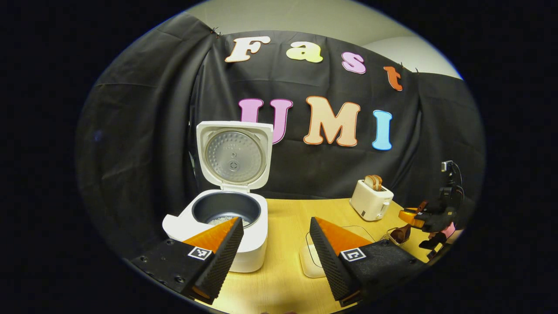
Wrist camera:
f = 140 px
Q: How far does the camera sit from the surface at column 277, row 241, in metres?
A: 0.392
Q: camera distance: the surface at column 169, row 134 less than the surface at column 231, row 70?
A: yes
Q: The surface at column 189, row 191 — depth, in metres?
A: 0.710
